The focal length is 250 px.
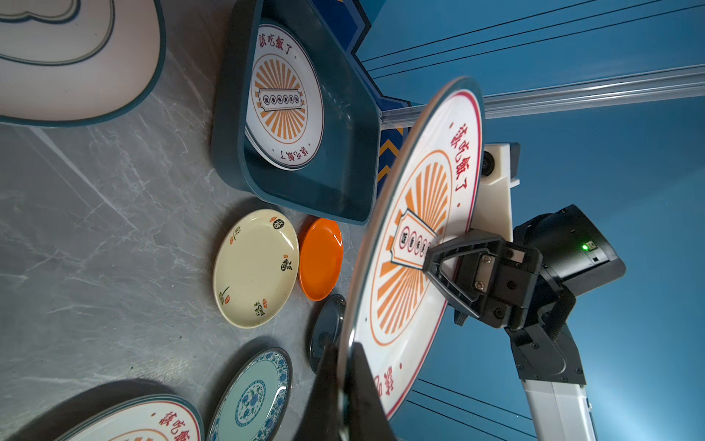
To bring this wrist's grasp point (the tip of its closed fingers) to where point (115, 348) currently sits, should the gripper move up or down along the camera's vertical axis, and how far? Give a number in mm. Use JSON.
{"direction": "down", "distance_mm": 58}

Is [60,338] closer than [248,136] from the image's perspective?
Yes

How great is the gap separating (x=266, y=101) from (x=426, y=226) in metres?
0.273

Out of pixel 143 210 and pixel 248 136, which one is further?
pixel 248 136

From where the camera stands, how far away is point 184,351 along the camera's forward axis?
27.3cm

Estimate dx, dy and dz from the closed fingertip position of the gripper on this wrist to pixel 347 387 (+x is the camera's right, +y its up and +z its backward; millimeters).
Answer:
(2, 5, 23)

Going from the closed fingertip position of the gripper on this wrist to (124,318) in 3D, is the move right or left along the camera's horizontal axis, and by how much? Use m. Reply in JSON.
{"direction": "left", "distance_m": 0.197}

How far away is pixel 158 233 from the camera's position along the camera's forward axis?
0.796ft

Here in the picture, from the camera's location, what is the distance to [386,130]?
845 mm

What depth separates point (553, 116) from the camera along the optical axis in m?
0.635

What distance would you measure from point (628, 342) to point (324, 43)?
84.7 cm

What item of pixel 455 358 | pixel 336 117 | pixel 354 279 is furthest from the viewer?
pixel 455 358

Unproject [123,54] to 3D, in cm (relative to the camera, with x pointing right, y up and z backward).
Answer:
(-18.4, 12.6, -20.6)

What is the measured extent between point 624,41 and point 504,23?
0.233m

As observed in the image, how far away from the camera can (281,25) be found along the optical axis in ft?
1.089

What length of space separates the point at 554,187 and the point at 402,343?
2.258ft

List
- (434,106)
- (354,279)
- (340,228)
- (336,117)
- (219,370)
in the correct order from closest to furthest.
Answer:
(354,279) < (434,106) < (219,370) < (336,117) < (340,228)

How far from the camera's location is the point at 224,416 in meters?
0.321

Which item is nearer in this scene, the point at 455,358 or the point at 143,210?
the point at 143,210

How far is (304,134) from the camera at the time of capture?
391 millimetres

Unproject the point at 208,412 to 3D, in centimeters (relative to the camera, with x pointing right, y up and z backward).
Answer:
(-16.6, -22.4, -30.2)

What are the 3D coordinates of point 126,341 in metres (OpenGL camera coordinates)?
(-0.198, -0.106, -0.225)

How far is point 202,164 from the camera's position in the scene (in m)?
0.277

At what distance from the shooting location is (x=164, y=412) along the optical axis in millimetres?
246

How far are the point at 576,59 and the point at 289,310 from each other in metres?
0.742

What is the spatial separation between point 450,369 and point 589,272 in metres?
0.614

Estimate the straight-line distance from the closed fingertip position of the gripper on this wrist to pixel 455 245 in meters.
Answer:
0.123
